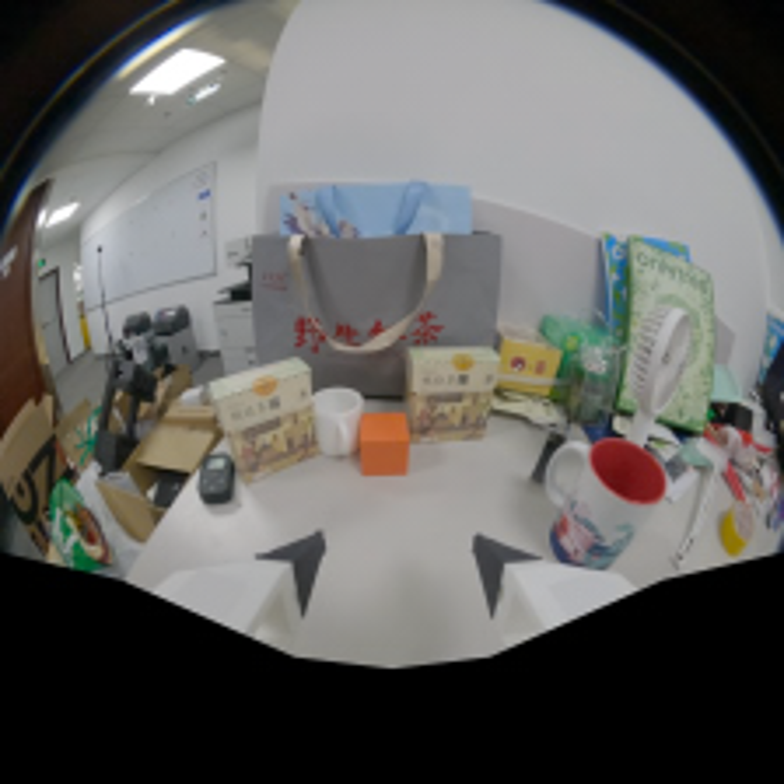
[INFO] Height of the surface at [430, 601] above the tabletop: 0.0 cm
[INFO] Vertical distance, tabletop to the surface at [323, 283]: 18.5 cm
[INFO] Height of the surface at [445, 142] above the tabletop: 41.6 cm
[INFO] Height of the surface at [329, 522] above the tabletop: 0.0 cm
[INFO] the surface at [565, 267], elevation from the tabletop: 21.3 cm
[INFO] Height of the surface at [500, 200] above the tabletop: 31.4 cm
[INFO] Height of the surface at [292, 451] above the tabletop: 2.2 cm
